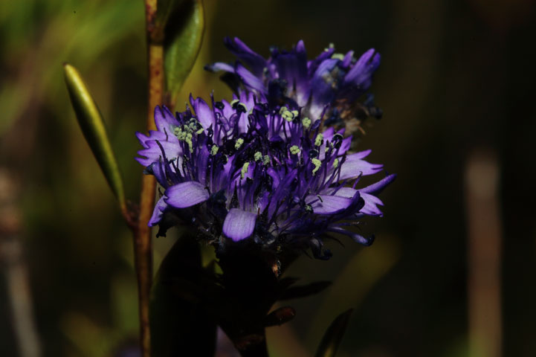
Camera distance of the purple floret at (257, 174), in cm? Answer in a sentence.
The distance between the camera and the purple floret at (257, 174) comes out to 8.4 centimetres.
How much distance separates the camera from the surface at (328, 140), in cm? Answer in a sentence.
The camera depth at the surface at (328, 140) is 9.1 centimetres.
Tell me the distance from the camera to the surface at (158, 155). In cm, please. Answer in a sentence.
The range from the camera to the surface at (158, 155) is 8.6 centimetres.
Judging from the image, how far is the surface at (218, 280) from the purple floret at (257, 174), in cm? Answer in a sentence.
Measured point to point, the surface at (218, 280) and the purple floret at (257, 174) are 1.1 centimetres apart.
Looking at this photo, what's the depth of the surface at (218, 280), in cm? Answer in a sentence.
The camera is separated from the surface at (218, 280) by 8.6 centimetres.
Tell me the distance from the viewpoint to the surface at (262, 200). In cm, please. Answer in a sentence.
The image puts the surface at (262, 200) at a depth of 8.4 centimetres.
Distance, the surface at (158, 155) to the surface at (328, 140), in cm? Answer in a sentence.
The surface at (328, 140) lies at a distance from the surface at (158, 155) of about 1.8 centimetres.
